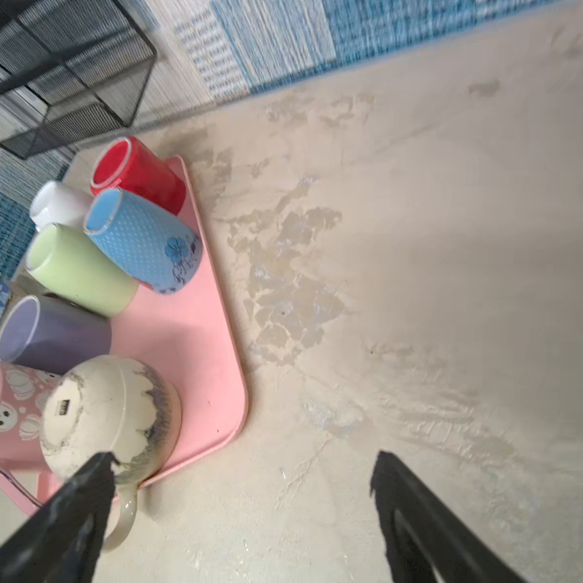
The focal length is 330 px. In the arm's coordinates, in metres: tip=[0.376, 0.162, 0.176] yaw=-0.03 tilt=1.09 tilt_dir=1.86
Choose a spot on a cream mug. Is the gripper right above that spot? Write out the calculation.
Cream mug: pixel (105, 409)
Going straight down, the gripper lands at: (366, 484)
Offset right in the picture ≈ -0.162 m
Offset up in the picture ≈ 0.047 m
Picture right, in the arm's axes = (cos(yaw), sin(yaw)) = (cos(-0.03), sin(-0.03)) = (1.000, -0.030)
Picture up, in the arm's axes = (-sin(yaw), cos(yaw)) = (0.030, 1.000)
Move = offset right × picture right + offset up × picture up = -0.162 × (1.000, -0.030) + 0.047 × (0.030, 1.000) = (-0.161, 0.052) m
Target = tip + move = (0.376, 0.162) + (-0.161, 0.052) = (0.215, 0.214) m
Length of the move = √((-0.161)² + 0.052²) = 0.169 m
Lined up (within 0.02 m)? 0.169 ≥ 0.02, so no
